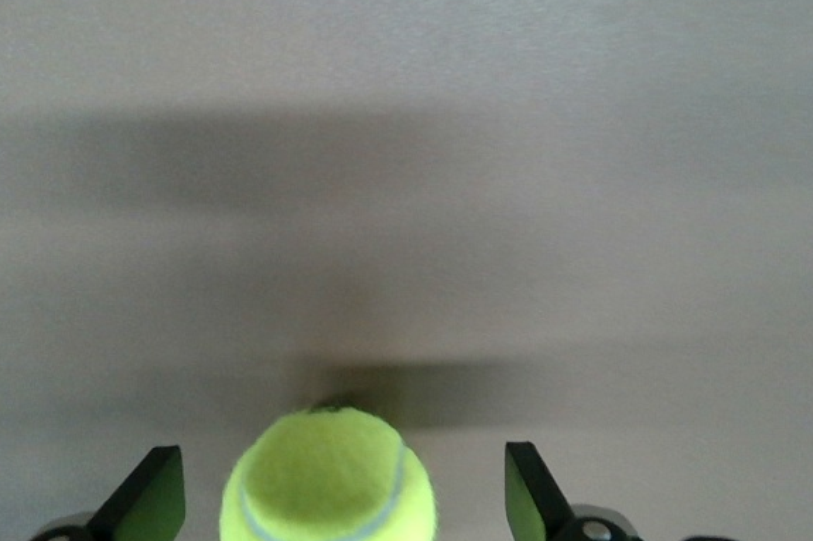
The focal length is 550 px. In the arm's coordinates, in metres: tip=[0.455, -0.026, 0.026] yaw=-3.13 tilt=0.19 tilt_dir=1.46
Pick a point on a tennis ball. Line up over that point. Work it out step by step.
Tennis ball: at (328, 510)
Spot straight below the gripper: (347, 432)
Error right in the picture ≈ -0.004 m
Error up in the picture ≈ -0.011 m
Picture right, in the arm's axes = (cos(yaw), sin(yaw)) = (cos(-3.13), sin(-3.13)) = (-1.000, -0.012)
Picture up, in the arm's axes = (-sin(yaw), cos(yaw)) = (0.012, -1.000)
Move = error right · picture right + error up · picture up = -0.004 · (-1.000, -0.012) + (-0.011) · (0.012, -1.000) = (0.004, 0.011) m
Goal = tip + move = (0.455, -0.026) + (0.004, 0.011) = (0.459, -0.015) m
Length of the move = √(0.004² + 0.011²) = 0.012 m
Already lined up (within 0.02 m)? 0.012 < 0.02, so yes
